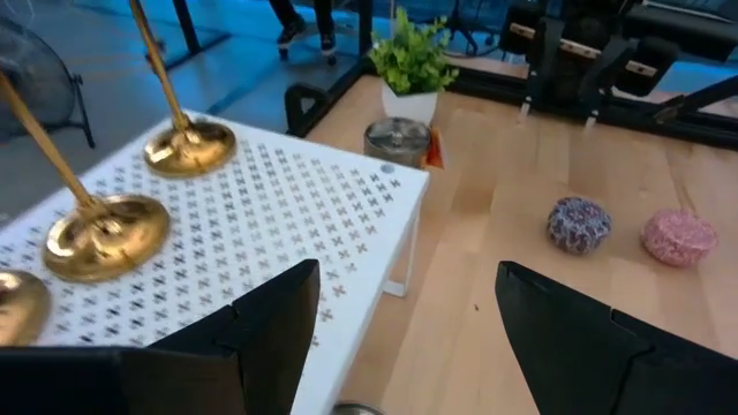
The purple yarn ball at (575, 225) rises 4 cm from the tabletop.
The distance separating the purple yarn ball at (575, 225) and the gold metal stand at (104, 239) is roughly 43 cm.
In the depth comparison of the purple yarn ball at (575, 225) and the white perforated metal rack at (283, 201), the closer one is the white perforated metal rack.
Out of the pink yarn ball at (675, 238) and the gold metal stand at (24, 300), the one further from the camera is the pink yarn ball.
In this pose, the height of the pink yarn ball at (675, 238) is 4 cm.
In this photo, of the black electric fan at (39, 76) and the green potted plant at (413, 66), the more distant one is the black electric fan.
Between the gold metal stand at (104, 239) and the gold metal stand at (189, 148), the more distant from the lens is the gold metal stand at (189, 148).
